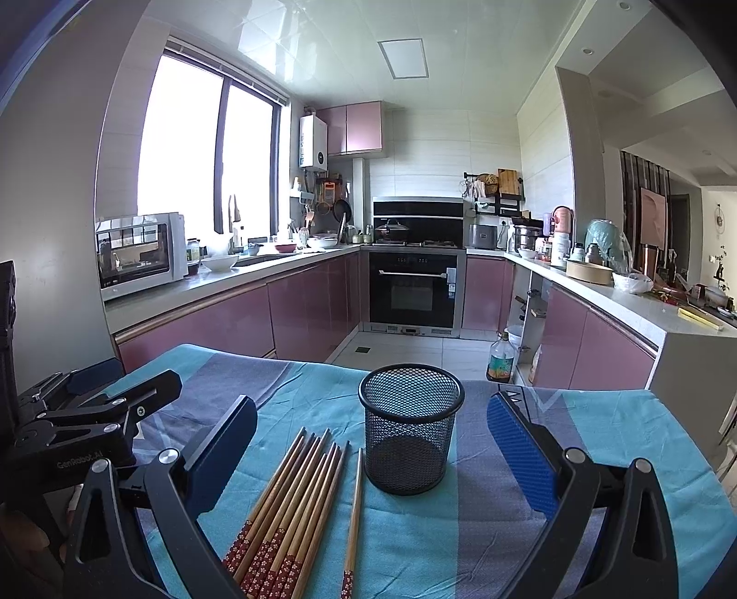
**Question:** Does the table near 488,507 sit beyond the 0.077 meters mark from the camera? Write "unknown" for anything that's not in the picture.
**Answer:** yes

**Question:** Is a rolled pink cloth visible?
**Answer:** no

**Question:** Locate the cloth and estimate the distance from the camera (m). Write "unknown" for anything that's not in the picture.
**Answer:** 414,543, 0.16 meters

